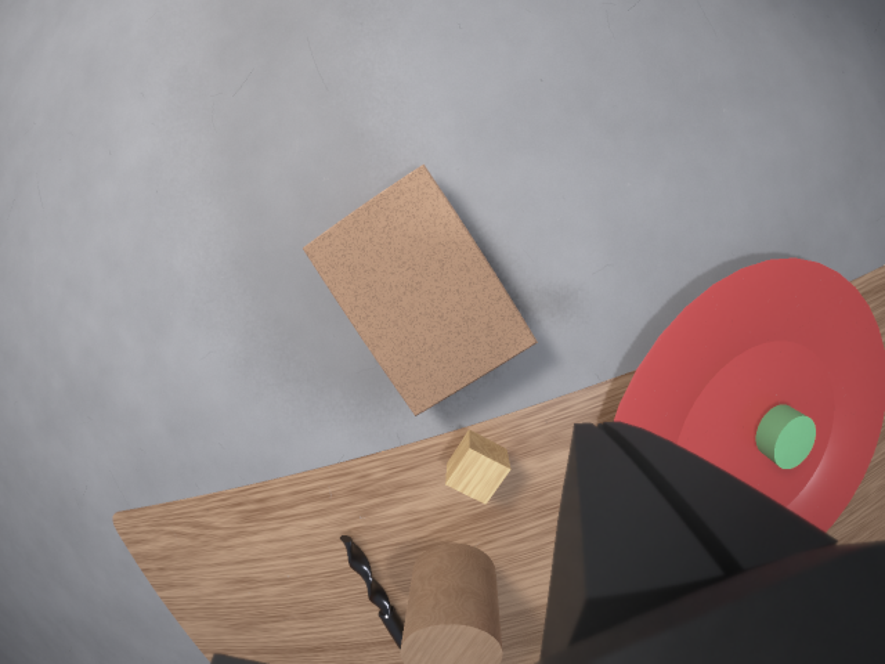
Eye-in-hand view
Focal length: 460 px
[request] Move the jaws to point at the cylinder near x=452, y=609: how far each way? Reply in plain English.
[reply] Adjust 2.7 centimeters to the left and 13.7 centimeters down.
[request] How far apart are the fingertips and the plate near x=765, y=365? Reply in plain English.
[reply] 19.6 centimeters, roughly.
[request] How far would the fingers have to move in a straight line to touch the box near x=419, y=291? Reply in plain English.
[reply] The gap is 11.8 centimeters.
